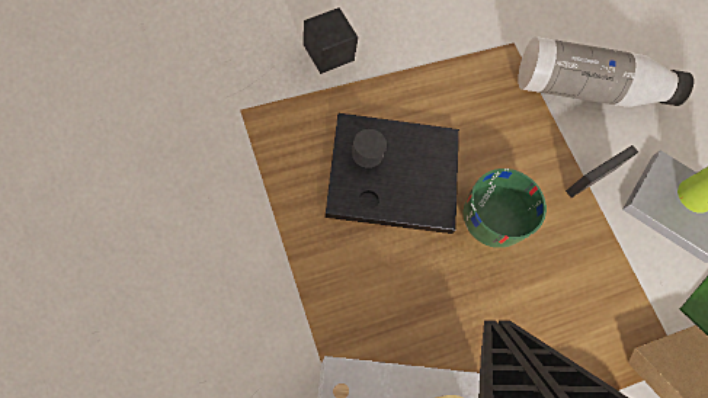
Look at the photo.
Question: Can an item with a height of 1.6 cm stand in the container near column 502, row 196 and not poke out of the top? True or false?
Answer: true

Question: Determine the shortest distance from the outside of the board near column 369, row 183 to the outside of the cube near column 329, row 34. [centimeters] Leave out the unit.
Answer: 4.7

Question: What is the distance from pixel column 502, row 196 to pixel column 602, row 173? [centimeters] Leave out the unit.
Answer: 8.0

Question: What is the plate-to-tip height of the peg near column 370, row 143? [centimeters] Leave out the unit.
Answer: 1.7

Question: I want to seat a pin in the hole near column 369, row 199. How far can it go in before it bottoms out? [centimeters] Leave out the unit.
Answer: 0.5

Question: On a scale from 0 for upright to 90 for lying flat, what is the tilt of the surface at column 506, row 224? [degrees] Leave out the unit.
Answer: 90

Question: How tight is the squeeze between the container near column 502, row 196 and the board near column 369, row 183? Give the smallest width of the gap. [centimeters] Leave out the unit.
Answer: 0.7

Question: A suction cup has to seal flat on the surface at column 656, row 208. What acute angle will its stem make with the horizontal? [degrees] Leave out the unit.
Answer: 90

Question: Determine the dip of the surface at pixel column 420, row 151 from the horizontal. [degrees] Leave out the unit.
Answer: 0

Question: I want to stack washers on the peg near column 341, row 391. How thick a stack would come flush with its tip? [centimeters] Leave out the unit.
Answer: 0.7

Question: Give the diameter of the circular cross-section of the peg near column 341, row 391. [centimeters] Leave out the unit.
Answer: 1.0

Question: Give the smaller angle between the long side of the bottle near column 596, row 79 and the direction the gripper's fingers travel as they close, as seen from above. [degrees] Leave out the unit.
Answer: 7

